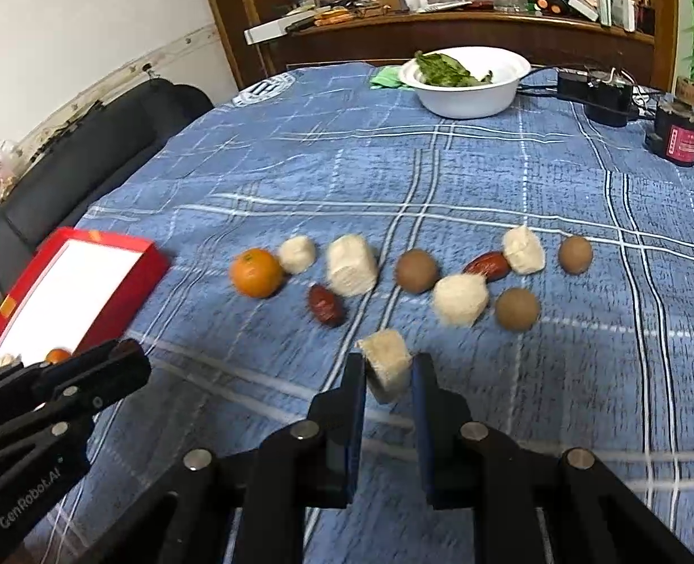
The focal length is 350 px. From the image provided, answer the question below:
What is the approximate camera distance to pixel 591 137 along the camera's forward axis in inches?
10.30

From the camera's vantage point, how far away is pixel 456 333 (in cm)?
16.8

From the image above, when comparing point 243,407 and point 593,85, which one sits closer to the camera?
point 243,407

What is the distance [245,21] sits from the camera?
3.616ft

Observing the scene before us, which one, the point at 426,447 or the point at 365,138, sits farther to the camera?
the point at 365,138

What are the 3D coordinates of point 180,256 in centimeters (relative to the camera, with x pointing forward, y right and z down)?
(28.0, -14.6, -2.1)

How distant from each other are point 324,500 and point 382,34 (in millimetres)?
890

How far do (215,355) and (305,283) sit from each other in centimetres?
7.2

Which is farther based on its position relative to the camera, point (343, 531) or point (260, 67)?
point (260, 67)

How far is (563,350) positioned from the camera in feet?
0.471

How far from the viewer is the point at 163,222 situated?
0.320 m

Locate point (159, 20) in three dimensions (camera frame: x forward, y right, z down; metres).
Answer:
(1.027, -0.855, -1.106)

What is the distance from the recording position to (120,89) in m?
1.051

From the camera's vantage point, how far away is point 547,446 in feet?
0.383

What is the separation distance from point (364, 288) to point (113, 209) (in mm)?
411

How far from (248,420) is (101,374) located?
0.077 meters

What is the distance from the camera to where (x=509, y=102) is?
1.019ft

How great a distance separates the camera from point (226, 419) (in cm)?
16.6

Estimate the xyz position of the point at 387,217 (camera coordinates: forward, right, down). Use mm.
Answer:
(242, 28, -46)

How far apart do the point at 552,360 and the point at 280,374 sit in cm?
13.7

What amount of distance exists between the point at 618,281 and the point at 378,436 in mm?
158

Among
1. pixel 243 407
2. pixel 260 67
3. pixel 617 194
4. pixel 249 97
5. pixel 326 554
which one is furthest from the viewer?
pixel 260 67

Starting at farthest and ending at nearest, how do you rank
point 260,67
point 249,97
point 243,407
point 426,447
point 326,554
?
point 260,67 → point 249,97 → point 243,407 → point 326,554 → point 426,447
